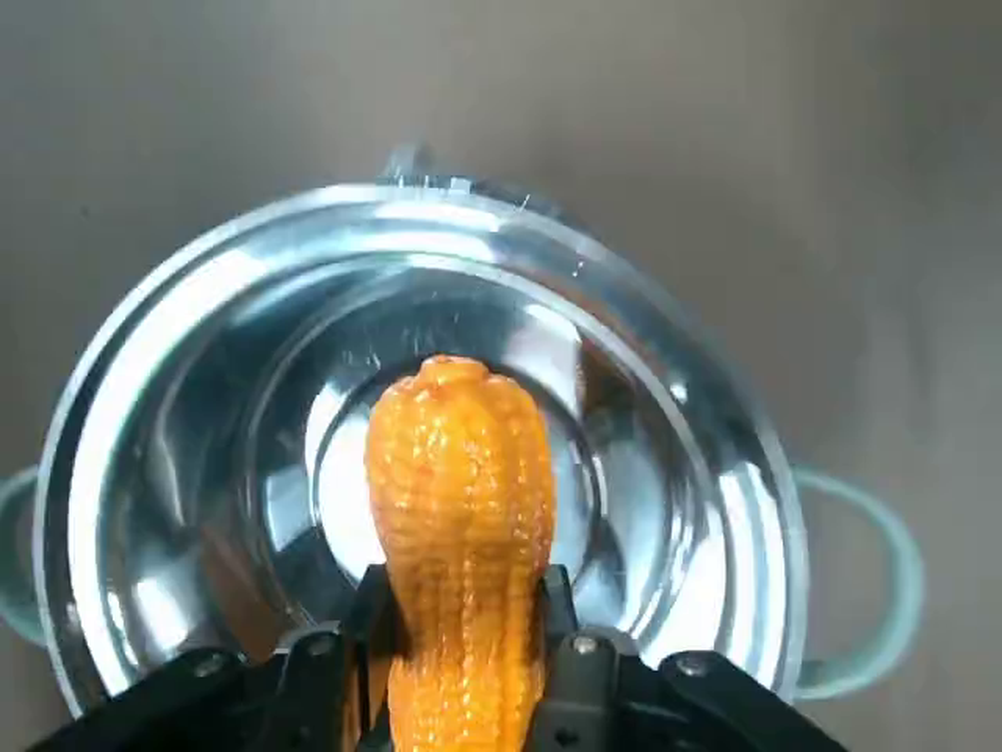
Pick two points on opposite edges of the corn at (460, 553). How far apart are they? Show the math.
Real size ≈ 3.6 cm
Opposite edges: (385, 553), (548, 553)
Size in pixels = 548 - 385 = 163 px
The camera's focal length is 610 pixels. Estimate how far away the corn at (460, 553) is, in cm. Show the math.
Distance = focal length * real size / size in pixels = 610 * 3.6 / 163 = 13.5 cm
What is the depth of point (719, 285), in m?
0.291
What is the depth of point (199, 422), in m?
0.223
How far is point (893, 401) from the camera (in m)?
0.286
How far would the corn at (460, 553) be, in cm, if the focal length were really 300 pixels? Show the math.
Distance = focal length * real size / size in pixels = 300 * 3.6 / 163 = 6.6 cm
